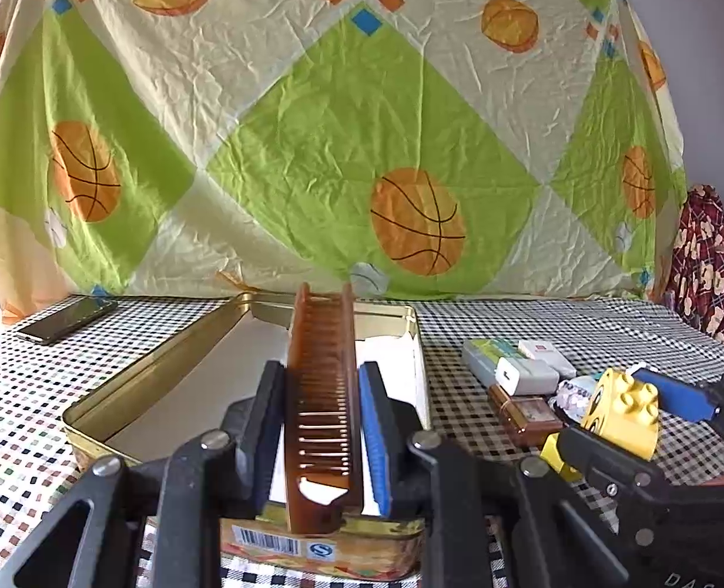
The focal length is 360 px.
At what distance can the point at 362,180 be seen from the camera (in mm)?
490

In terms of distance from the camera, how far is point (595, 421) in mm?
140

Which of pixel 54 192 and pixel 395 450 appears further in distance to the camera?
pixel 54 192

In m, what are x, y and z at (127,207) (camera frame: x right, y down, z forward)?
(-0.343, -0.127, 0.438)

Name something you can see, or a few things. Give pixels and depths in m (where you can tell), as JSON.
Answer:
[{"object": "phone", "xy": [67, 321], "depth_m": 0.355}, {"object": "brown box", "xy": [525, 412], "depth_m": 0.252}, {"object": "brown comb", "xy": [322, 397], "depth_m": 0.115}, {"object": "block", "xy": [625, 412]}, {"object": "open gold tin", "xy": [155, 368], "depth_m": 0.236}]

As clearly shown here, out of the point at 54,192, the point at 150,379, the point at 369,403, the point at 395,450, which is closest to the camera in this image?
the point at 395,450

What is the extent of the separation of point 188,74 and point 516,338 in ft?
1.909

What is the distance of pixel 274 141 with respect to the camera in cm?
45.1

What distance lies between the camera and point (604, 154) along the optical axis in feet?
1.841

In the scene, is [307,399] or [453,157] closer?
[307,399]

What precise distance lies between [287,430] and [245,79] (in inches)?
18.89

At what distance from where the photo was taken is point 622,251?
0.622 metres

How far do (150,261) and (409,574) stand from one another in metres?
0.510

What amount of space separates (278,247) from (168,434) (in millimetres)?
353

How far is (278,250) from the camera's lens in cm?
51.7

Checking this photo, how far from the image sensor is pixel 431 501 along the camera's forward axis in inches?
2.52

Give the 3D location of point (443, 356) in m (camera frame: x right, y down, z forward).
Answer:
(0.091, 0.070, 0.389)

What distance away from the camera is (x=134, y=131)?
409 millimetres
